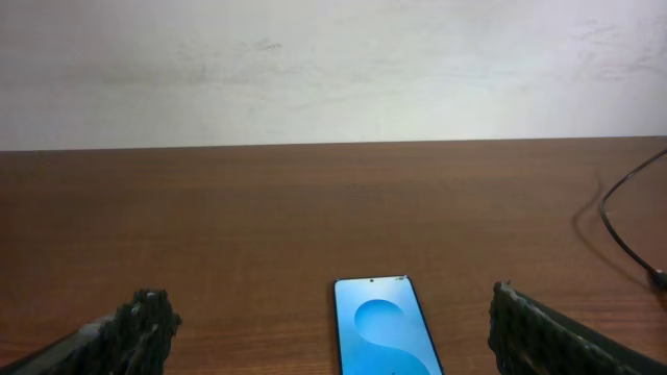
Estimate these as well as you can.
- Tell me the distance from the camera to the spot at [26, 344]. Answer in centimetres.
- Close to 27.2 cm.
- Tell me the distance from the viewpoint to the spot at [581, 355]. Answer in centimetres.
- 6.4 cm.
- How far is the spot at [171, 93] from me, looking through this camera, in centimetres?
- Close to 56.1 cm.
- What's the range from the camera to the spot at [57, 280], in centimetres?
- It's roughly 33.1 cm from the lens.
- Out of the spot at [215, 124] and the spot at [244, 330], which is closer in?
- The spot at [244, 330] sits closer.
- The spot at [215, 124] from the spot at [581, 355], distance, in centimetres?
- That's roughly 60.6 cm.
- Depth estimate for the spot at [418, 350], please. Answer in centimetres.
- It's roughly 26.6 cm from the lens.
